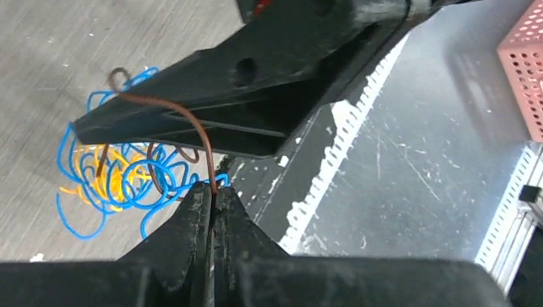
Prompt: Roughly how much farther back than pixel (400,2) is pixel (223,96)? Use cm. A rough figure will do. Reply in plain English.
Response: The range offset of pixel (223,96) beyond pixel (400,2) is 4 centimetres.

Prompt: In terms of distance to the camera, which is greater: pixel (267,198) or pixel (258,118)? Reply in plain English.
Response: Depth comparison of pixel (267,198) and pixel (258,118): the farther is pixel (267,198).

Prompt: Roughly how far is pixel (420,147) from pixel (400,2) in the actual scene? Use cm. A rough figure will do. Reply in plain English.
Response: The direct distance between pixel (420,147) and pixel (400,2) works out to 55 centimetres.

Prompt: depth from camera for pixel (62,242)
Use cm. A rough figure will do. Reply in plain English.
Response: The distance between the camera and pixel (62,242) comes out to 36 centimetres.

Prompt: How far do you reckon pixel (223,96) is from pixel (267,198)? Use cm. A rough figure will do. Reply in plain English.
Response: As the crow flies, pixel (223,96) to pixel (267,198) is 35 centimetres.

